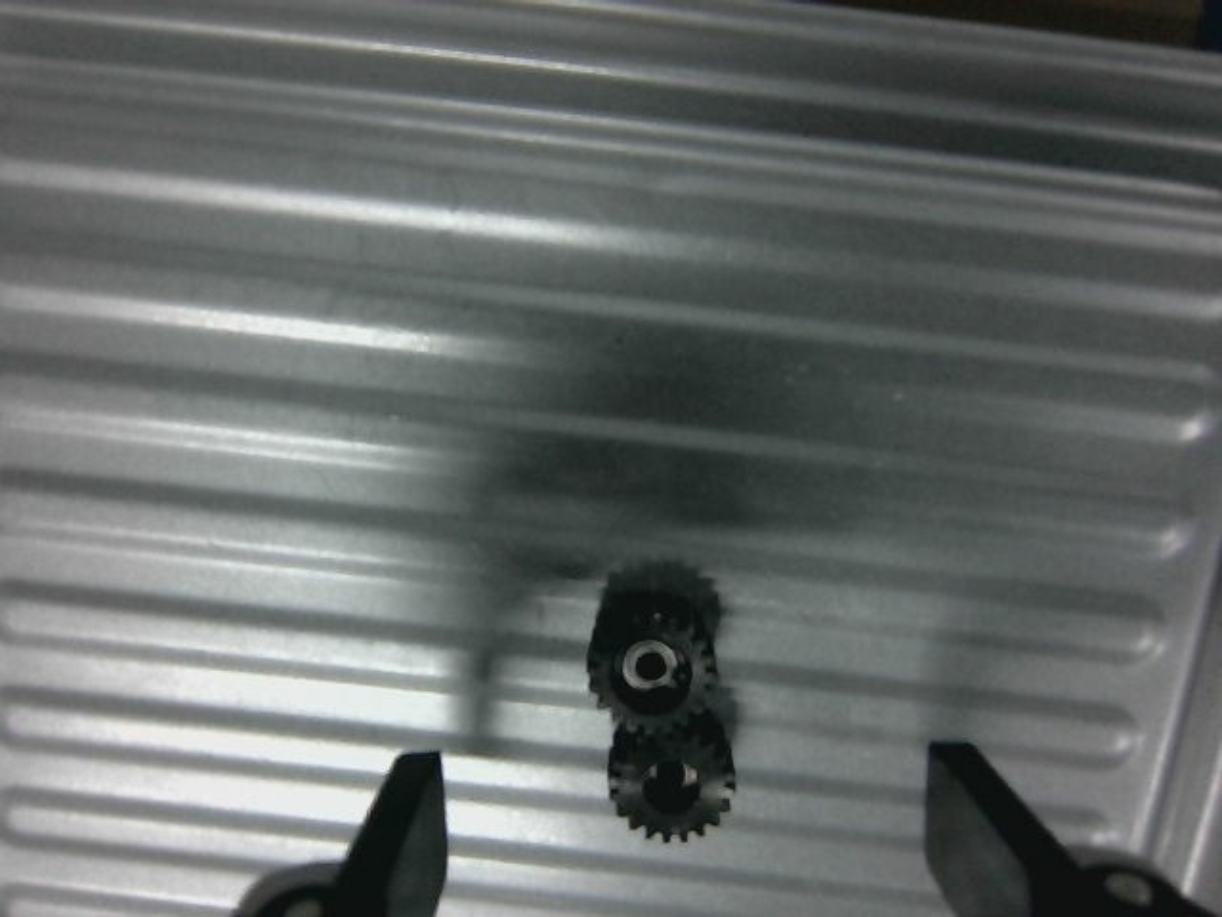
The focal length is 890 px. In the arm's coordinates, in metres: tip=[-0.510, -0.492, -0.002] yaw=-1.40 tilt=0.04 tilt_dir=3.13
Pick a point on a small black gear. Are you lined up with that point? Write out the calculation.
Small black gear: at (673, 782)
Going straight down, the gripper lands at: (680, 778)
Offset right in the picture ≈ -0.001 m
Offset up in the picture ≈ 0.004 m
Picture right, in the arm's axes = (cos(yaw), sin(yaw)) = (cos(-1.40), sin(-1.40)) = (0.170, -0.985)
Picture up, in the arm's axes = (-sin(yaw), cos(yaw)) = (0.985, 0.170)
Move = offset right × picture right + offset up × picture up = -0.001 × (0.170, -0.985) + 0.004 × (0.985, 0.170) = (0.004, 0.002) m
Target = tip + move = (-0.510, -0.492) + (0.004, 0.002) = (-0.506, -0.490) m
Length of the move = √(0.004² + 0.002²) = 0.004 m
Lined up (within 0.02 m)? 0.004 < 0.02, so yes
